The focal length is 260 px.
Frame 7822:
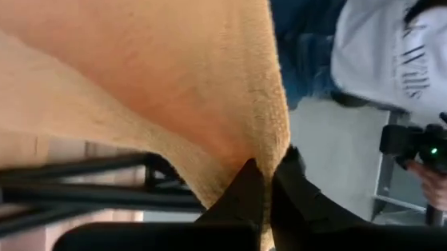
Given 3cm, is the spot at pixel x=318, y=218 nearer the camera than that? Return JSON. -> {"value": false}
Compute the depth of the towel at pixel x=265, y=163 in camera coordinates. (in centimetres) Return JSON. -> {"value_cm": 9.2}
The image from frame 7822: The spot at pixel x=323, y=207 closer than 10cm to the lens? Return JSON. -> {"value": true}
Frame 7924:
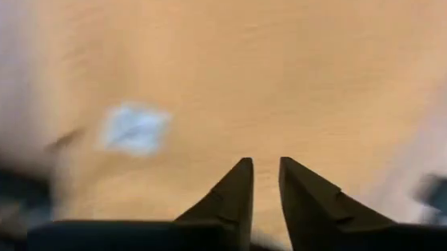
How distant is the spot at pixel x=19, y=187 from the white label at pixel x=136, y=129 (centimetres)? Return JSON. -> {"value_cm": 9.9}
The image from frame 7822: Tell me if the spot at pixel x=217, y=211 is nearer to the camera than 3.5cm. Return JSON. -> {"value": false}
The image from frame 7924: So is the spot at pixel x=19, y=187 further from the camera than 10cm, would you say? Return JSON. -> {"value": true}
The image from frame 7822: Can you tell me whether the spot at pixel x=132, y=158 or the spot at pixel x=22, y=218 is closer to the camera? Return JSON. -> {"value": "spot at pixel x=22, y=218"}
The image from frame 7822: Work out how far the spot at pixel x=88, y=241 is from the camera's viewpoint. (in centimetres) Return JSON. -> {"value_cm": 3.6}
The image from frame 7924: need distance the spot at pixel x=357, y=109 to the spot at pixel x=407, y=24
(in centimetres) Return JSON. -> {"value_cm": 6.7}
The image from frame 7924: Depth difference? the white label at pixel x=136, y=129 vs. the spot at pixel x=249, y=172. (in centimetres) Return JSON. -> {"value_cm": 10.1}
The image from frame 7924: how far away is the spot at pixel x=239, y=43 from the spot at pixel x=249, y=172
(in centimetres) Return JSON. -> {"value_cm": 11.1}
